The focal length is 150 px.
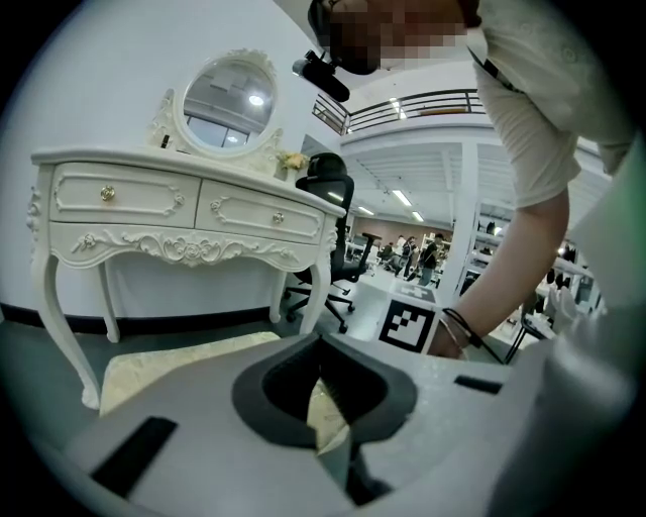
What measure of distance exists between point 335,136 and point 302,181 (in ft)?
9.278

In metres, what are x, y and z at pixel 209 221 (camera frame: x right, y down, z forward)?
(-0.278, -0.091, 0.319)

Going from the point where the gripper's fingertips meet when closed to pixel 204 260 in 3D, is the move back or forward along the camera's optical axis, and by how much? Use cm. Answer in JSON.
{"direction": "forward", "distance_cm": 21.6}

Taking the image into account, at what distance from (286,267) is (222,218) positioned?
23.5cm

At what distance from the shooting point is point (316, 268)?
23.80 inches

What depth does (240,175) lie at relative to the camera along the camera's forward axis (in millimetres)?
317

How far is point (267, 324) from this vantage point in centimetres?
95.4

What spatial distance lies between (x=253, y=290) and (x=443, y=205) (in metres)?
5.514

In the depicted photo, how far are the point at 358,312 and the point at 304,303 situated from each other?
61.3cm

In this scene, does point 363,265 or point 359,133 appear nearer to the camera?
point 363,265

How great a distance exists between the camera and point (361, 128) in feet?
9.138

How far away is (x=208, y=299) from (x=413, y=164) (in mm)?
4084

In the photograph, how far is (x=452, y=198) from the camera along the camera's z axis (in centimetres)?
328.1

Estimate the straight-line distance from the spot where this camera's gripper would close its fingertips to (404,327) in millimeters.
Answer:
96

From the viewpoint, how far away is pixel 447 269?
1620mm

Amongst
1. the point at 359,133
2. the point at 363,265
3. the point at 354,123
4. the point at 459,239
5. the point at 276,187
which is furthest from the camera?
the point at 354,123

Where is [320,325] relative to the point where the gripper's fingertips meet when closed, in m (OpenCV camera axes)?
(-0.023, 0.452, 0.978)

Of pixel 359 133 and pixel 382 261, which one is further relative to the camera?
pixel 382 261

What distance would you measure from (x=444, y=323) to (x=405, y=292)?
73 millimetres

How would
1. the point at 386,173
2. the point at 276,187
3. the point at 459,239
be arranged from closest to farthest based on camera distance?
1. the point at 276,187
2. the point at 459,239
3. the point at 386,173

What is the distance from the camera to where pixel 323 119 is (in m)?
2.602

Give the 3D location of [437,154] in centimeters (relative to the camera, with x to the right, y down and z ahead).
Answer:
(219.2, -197.9, 215.0)

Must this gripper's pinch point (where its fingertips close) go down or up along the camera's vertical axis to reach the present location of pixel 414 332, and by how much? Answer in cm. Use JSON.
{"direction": "down", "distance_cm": 2.9}

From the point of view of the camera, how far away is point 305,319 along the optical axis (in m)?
0.687

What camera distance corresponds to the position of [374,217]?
5537mm

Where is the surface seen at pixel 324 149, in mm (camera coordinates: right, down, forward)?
(43, -2309, 2824)

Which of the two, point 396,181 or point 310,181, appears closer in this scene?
point 310,181
